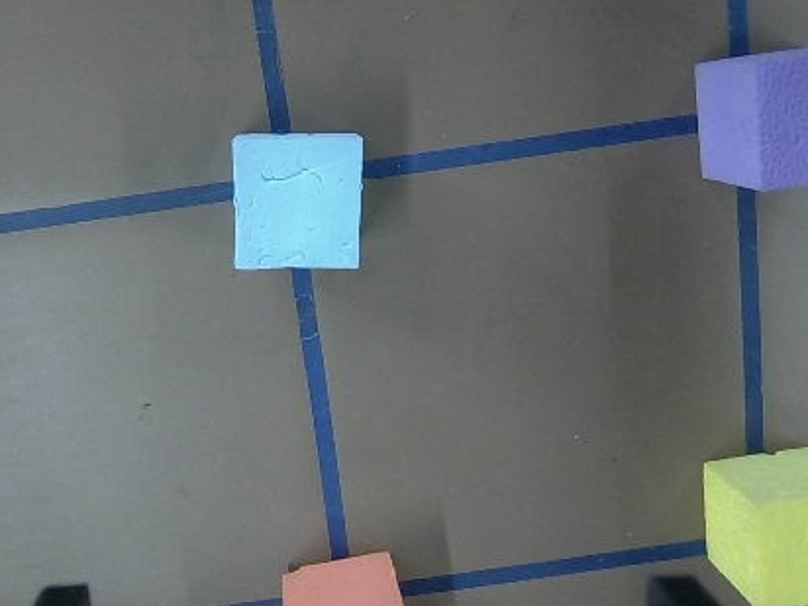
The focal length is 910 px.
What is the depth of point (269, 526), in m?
0.509
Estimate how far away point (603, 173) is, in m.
0.474
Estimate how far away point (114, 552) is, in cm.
51.0
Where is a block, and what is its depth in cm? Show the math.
Pixel: (791, 516)
Edges: (782, 452), (802, 604)
Apparent size = √((802 - 782)² + (604 - 452)²) = 153 px
Physical size ≈ 7.8 cm
Depth = focal length · physical size / apparent size = 910 · 7.8 / 153 = 46.4 cm
